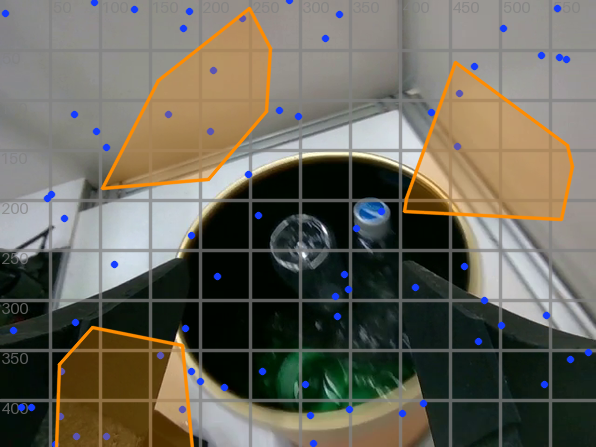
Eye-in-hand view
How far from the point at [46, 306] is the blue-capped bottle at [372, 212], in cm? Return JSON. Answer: {"value_cm": 59.8}
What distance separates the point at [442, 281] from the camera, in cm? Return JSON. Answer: {"value_cm": 11.5}
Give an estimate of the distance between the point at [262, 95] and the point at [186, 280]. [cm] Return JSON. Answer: {"value_cm": 67.0}
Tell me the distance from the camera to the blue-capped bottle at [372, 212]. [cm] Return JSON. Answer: {"value_cm": 31.8}
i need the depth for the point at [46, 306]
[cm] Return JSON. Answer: {"value_cm": 61.1}
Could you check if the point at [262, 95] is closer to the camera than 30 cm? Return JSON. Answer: {"value": false}
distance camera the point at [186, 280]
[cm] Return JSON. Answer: {"value_cm": 14.7}
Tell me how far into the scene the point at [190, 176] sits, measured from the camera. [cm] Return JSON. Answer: {"value_cm": 75.7}
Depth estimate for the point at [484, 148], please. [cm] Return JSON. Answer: {"value_cm": 58.2}
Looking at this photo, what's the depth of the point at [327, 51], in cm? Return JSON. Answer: {"value_cm": 71.4}
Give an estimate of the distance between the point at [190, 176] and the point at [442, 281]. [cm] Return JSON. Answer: {"value_cm": 71.0}
